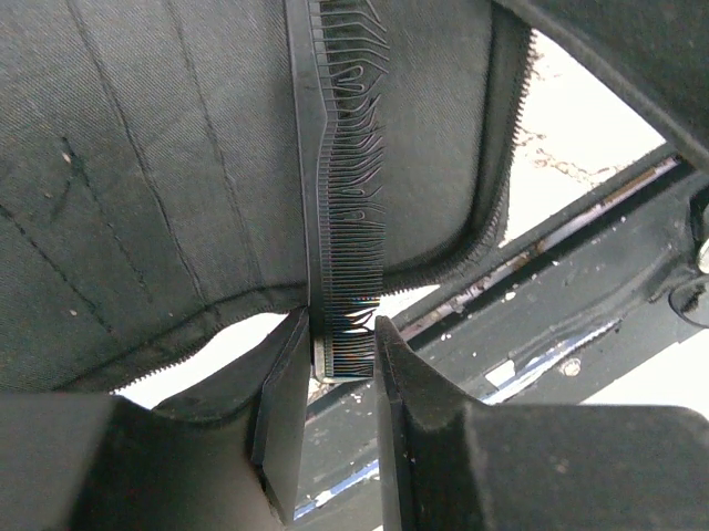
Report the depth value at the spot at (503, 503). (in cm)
Looks like 2.9 cm.
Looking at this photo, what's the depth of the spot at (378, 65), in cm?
I'd say 11.9 cm.
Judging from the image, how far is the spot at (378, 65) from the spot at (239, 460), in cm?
approx 10.4 cm
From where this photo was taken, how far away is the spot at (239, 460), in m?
0.061 m from the camera.
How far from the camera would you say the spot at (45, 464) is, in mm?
About 31 mm from the camera.
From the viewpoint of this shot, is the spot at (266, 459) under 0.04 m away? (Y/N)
N.
